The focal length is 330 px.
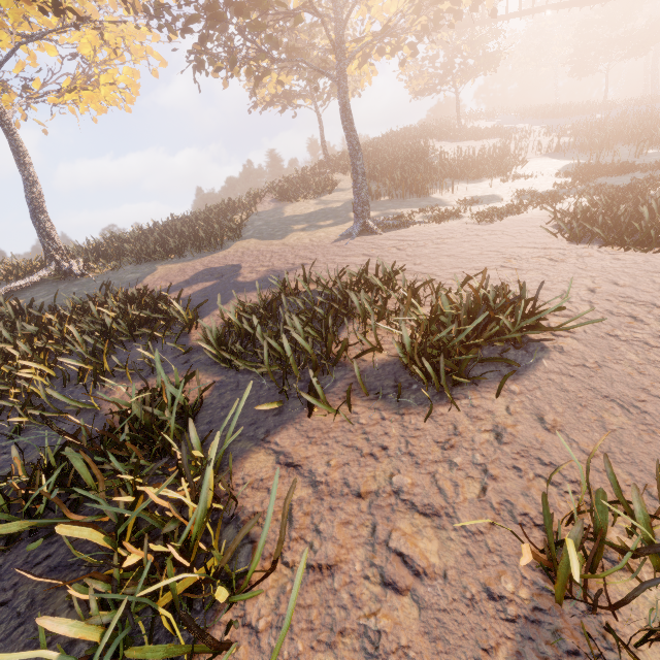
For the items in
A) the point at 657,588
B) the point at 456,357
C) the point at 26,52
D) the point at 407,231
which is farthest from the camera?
the point at 26,52

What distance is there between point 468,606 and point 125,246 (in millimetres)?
21971

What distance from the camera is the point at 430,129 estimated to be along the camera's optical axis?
3722 cm

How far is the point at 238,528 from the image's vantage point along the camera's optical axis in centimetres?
346

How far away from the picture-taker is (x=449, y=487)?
3.62 m

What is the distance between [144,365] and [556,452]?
24.9ft

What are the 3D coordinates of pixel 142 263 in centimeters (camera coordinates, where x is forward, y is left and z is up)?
(1656, 939, 334)

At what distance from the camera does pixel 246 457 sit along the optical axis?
4340 mm

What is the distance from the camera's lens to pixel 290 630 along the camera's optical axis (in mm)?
2674

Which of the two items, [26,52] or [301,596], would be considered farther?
[26,52]

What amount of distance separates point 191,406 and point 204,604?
3.18 metres

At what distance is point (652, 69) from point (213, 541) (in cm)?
7339

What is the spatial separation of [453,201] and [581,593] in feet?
60.7

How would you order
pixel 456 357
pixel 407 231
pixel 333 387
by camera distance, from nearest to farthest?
pixel 456 357 < pixel 333 387 < pixel 407 231

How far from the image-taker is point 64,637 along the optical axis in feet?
9.25

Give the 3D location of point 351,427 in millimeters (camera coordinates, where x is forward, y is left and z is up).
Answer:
(4523, -290, -1336)

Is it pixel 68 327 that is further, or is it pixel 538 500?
pixel 68 327

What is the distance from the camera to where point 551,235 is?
11.0 m

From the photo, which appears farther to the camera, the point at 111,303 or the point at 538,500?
the point at 111,303

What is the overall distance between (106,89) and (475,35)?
31292 millimetres

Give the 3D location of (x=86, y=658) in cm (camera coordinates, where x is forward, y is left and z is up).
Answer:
(265, 196, -264)

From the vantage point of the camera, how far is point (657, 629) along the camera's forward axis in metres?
2.36

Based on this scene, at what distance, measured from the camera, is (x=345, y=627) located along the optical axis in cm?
267
